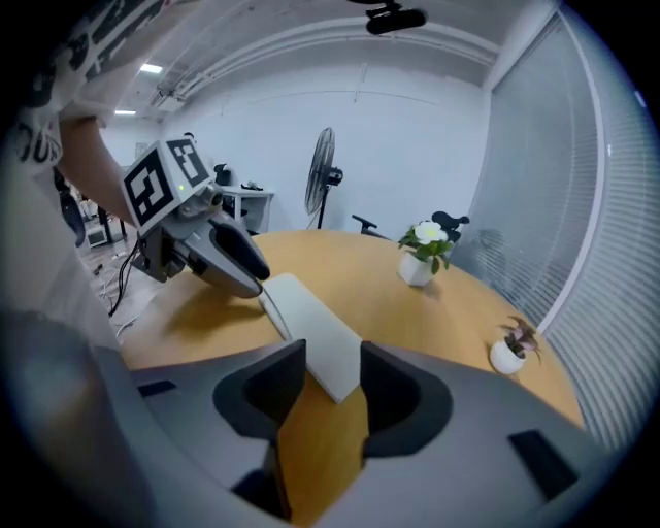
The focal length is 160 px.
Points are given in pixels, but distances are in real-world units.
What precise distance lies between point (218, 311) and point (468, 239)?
5.012ft

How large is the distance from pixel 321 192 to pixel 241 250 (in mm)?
1326

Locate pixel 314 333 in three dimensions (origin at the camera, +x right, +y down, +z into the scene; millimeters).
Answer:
(-21, 75, 162)

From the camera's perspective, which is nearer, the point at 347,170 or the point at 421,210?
the point at 421,210

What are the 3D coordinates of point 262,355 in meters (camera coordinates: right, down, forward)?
(-0.036, 0.046, 0.069)

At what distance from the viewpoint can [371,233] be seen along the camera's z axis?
0.82m

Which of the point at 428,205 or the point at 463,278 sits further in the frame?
the point at 428,205

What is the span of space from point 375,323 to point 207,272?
224 mm

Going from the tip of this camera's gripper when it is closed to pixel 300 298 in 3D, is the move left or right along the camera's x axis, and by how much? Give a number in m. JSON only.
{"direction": "left", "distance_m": 0.035}

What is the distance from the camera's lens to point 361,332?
19.6 cm

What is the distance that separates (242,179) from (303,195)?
1.19m

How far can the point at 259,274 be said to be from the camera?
20.9 cm

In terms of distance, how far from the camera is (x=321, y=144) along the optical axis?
1.08 meters

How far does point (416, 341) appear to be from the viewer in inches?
7.75

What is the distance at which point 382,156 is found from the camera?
53.32 inches

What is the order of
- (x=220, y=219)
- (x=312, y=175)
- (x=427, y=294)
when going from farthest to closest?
(x=312, y=175) > (x=427, y=294) > (x=220, y=219)

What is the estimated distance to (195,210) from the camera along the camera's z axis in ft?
0.43

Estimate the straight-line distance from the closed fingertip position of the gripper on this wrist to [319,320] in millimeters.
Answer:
73

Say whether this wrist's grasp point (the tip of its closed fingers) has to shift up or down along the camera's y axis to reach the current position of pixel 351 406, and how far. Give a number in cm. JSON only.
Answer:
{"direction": "down", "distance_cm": 7.4}

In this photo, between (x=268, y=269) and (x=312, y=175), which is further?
(x=312, y=175)

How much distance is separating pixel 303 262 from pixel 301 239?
0.15 meters

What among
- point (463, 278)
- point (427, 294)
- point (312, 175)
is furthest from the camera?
point (312, 175)

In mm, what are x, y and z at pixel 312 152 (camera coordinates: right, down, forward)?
(-238, -1343, 1600)

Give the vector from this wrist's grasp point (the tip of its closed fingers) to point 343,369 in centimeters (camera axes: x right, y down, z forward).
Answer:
(1.8, 4.9, 2.9)

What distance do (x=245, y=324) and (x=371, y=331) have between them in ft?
0.53

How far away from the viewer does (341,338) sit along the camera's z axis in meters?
0.17

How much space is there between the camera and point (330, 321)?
0.593 feet
